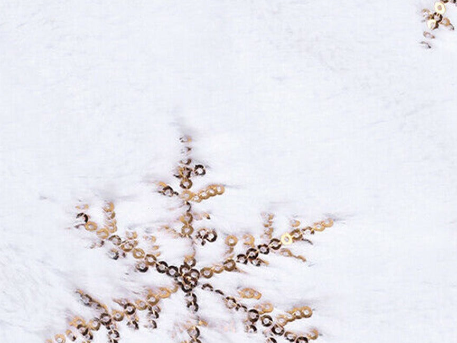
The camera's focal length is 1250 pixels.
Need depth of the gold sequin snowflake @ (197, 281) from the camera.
Close to 0.405 m.

